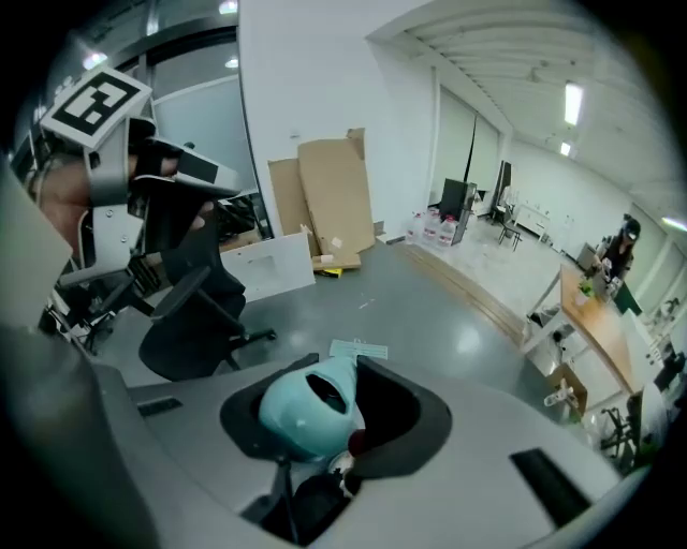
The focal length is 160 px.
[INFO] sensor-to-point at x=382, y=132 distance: 4.7 feet.
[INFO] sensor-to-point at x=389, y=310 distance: 4.0 feet.
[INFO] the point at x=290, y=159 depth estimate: 4.0 feet.
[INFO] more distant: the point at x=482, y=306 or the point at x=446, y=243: The point at x=446, y=243.
